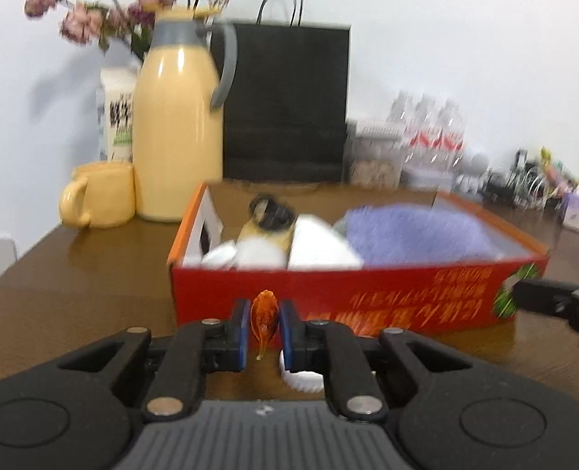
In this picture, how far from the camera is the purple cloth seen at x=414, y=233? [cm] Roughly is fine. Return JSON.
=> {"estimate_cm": 30}
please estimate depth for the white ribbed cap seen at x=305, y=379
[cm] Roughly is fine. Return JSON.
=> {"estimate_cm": 20}
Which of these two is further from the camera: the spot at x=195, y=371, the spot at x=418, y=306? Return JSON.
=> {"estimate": "spot at x=418, y=306"}
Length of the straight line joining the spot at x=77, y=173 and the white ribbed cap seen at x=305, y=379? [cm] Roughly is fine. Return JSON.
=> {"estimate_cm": 43}
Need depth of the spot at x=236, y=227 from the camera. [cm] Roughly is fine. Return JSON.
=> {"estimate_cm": 43}
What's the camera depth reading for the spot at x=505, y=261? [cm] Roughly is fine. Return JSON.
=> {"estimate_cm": 24}
